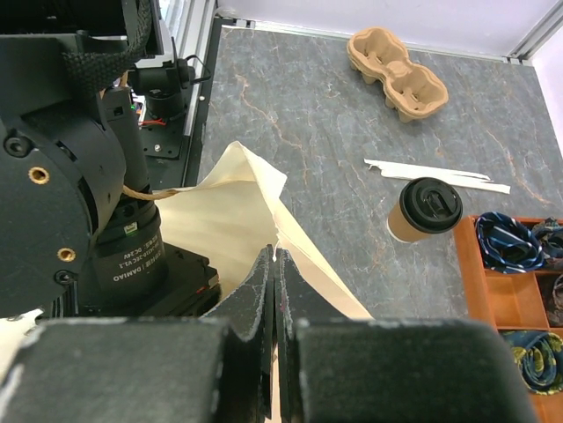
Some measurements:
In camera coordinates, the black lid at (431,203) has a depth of 48.5cm.
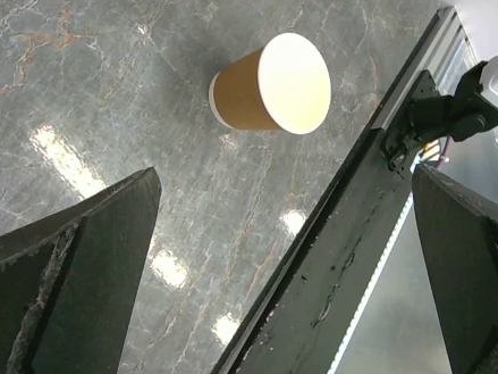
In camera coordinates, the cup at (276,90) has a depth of 37.0cm.
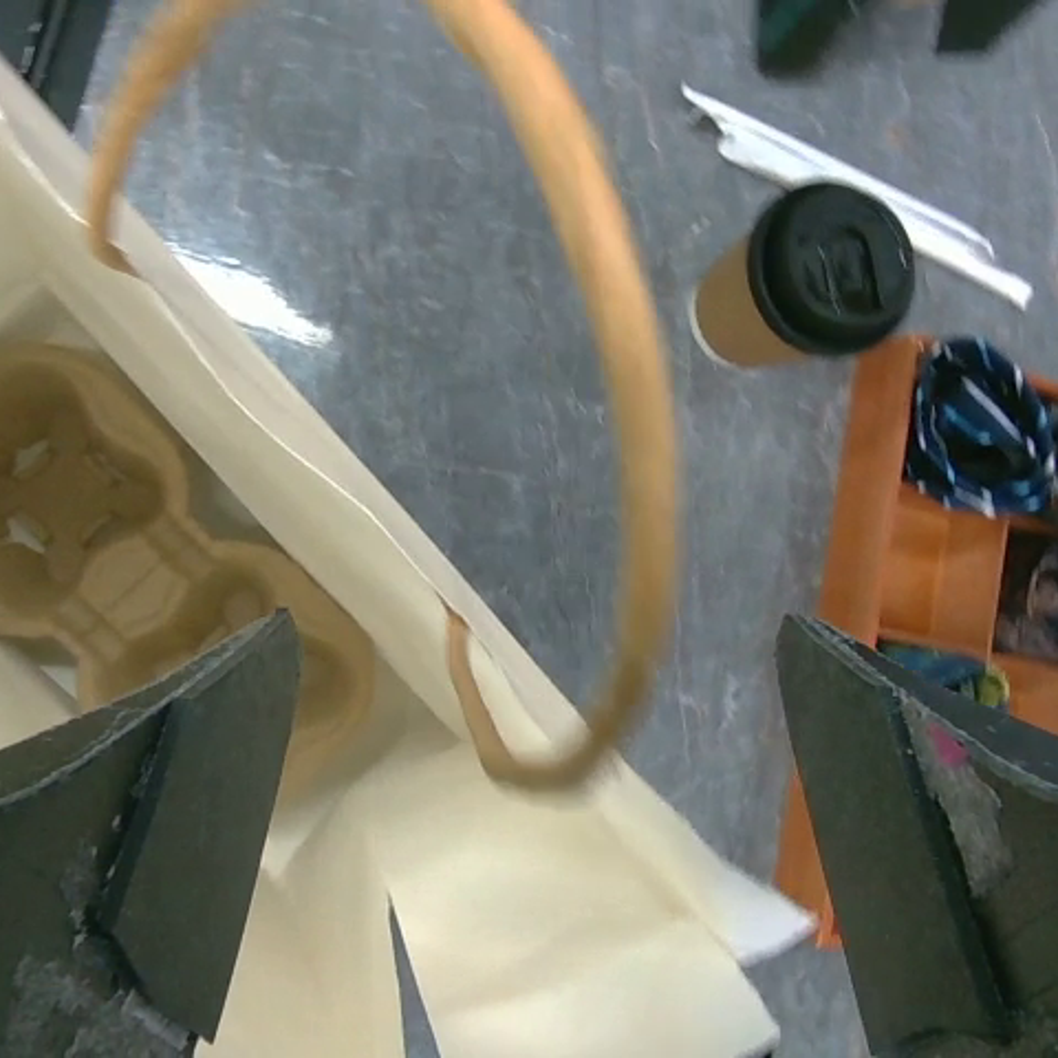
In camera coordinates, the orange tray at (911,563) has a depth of 54.1cm.
